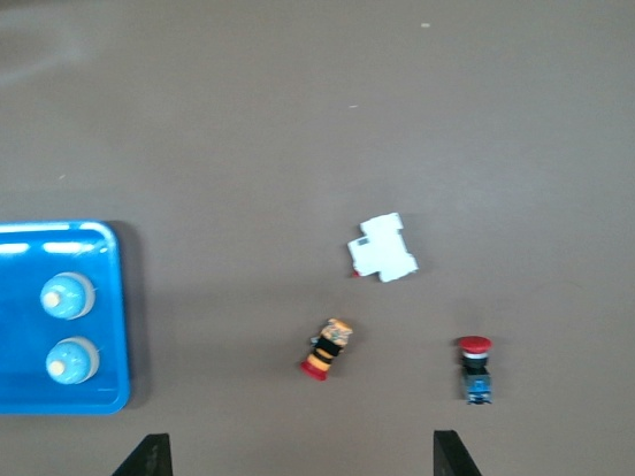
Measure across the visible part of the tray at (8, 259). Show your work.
Actual size ≈ 26.1 cm
Opposite edges: (45, 222), (45, 413)
Apparent size = 413 − 222 = 191 px
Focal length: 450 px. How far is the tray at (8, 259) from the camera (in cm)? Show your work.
Distance = focal length × actual size ÷ apparent size = 450 × 26.1 ÷ 191 = 61.5 cm
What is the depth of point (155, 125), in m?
0.580
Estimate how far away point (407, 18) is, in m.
0.534
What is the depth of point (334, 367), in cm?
59.0
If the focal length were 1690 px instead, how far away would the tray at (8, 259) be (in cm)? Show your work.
Distance = focal length × actual size ÷ apparent size = 1690 × 26.1 ÷ 191 = 230.9 cm
